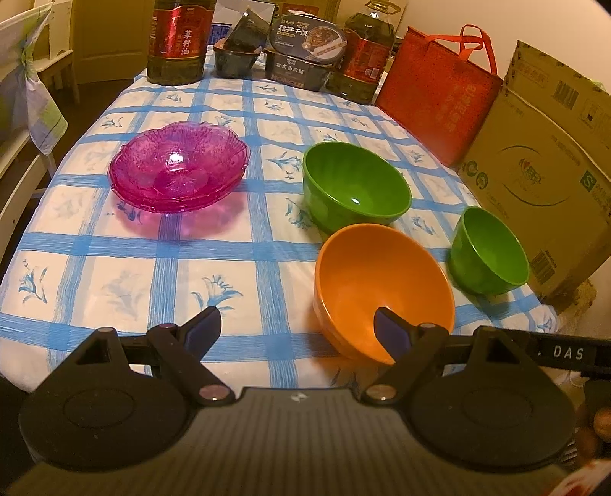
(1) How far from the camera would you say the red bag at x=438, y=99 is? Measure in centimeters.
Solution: 60.6 cm from the camera.
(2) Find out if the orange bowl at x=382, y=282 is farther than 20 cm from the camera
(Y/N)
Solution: Y.
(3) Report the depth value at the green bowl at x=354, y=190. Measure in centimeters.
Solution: About 41.5 cm.
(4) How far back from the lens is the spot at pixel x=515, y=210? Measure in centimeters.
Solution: Maybe 47.1 cm.
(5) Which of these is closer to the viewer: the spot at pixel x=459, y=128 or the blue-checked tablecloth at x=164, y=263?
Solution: Going with the blue-checked tablecloth at x=164, y=263.
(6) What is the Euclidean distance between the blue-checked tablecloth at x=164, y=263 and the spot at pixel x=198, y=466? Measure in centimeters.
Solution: The distance is about 28.1 cm.
